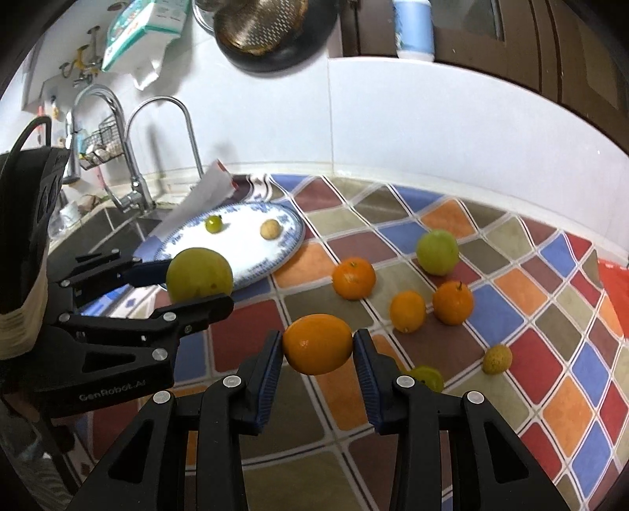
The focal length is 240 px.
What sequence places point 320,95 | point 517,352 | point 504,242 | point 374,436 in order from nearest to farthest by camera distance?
point 374,436, point 517,352, point 504,242, point 320,95

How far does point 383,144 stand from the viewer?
33.6cm

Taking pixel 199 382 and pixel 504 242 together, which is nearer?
pixel 199 382

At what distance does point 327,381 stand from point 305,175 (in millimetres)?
336

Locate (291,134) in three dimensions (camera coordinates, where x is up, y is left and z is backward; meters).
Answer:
(0.238, 0.047, -0.379)

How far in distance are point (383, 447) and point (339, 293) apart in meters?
0.143

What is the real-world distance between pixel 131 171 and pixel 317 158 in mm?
477

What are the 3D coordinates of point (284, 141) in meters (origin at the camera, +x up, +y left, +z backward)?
(0.231, 0.061, -0.392)

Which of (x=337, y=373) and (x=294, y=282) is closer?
(x=337, y=373)

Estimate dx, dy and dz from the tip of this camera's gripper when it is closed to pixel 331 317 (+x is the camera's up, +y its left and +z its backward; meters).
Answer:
(0.012, -0.006, 0.008)

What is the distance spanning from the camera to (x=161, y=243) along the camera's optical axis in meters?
0.345

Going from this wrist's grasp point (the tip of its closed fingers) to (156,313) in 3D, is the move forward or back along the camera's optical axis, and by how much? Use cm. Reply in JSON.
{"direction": "back", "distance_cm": 2.8}

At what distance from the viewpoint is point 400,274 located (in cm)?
25.8

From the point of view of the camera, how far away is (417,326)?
18.6cm

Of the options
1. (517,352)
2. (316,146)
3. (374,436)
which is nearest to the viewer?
(374,436)

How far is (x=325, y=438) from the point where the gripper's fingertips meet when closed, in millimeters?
80

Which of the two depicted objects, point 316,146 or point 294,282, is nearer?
point 294,282

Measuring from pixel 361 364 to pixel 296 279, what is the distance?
0.172 meters

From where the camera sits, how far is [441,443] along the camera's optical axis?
0.123m

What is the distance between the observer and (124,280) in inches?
5.17

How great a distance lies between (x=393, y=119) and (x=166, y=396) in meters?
0.398

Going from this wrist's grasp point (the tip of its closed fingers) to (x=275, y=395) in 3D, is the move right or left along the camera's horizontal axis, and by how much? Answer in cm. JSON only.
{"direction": "left", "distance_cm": 3.3}

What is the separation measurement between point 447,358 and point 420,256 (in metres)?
0.116

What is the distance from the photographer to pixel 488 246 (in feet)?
0.949

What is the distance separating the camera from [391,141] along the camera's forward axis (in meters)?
0.328

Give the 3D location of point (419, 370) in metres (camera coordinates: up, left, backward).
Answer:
(-0.070, -0.071, -0.148)

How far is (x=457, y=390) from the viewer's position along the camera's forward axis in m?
0.151
